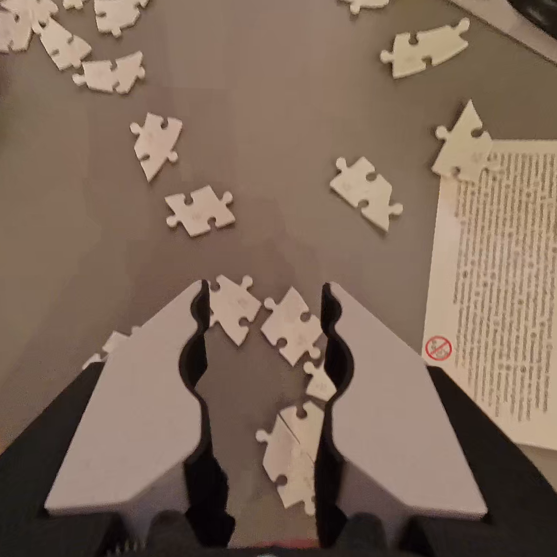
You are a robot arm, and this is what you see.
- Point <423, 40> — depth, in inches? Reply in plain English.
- Looking through the camera, point <423, 40> is about 8.9in away.
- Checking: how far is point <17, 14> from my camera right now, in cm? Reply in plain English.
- Point <17, 14> lies at roughly 27.3cm from the camera.
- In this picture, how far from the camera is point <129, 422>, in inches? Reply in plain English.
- The estimated depth of point <129, 422> from the camera is 2.8in.
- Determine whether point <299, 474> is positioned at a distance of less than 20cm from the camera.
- yes
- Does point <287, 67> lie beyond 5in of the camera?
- yes
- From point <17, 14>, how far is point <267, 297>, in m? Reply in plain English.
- Point <17, 14> and point <267, 297> are 0.264m apart.
